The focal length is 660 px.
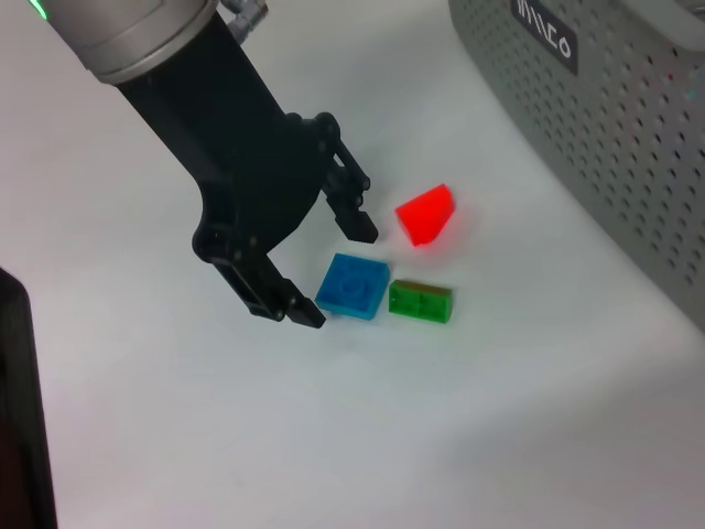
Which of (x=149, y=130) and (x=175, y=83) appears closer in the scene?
(x=175, y=83)

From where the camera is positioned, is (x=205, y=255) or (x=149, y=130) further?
(x=149, y=130)

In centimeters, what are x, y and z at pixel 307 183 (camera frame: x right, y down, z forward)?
(-2.2, -3.6, 28.2)

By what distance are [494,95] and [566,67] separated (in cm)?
12.7

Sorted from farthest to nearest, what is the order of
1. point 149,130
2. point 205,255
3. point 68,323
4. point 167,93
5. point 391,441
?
point 149,130
point 68,323
point 391,441
point 205,255
point 167,93

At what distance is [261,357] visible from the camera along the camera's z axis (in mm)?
360

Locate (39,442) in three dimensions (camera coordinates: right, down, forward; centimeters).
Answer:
(-17.5, 9.5, 36.8)

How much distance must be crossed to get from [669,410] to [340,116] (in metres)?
0.264

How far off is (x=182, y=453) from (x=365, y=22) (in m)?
0.322

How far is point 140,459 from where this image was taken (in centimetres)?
34.7

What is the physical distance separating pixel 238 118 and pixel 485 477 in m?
0.187

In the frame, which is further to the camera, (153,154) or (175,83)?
(153,154)

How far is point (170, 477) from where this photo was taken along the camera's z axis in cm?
33.7

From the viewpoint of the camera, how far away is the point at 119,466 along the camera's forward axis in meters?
0.348

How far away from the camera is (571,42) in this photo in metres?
0.275

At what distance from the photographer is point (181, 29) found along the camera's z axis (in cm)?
21.9

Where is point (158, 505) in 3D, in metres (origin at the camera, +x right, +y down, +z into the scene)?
(-0.099, 0.117, 0.331)

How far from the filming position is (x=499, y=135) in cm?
39.8

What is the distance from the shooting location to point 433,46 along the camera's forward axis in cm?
45.3

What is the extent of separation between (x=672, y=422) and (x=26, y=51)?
571 millimetres

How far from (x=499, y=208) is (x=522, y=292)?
55 mm

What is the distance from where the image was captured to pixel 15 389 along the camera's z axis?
390 mm

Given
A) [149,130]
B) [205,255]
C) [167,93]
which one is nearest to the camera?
[167,93]
